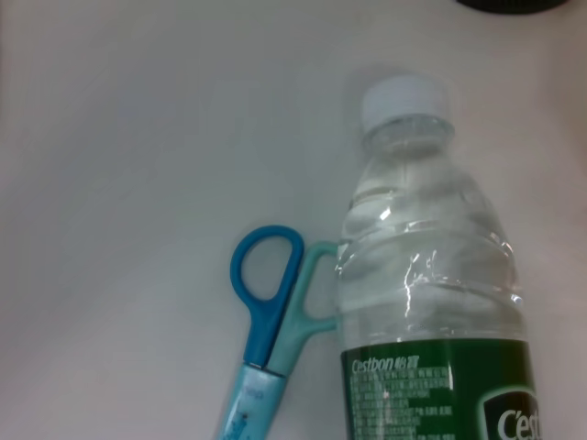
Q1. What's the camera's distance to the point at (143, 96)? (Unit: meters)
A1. 0.244

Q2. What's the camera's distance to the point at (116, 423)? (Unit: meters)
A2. 0.220

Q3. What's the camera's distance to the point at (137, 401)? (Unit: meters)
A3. 0.221

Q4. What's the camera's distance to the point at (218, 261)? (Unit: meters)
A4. 0.227

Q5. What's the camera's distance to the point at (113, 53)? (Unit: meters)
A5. 0.249

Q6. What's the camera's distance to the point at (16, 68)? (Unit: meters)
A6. 0.253

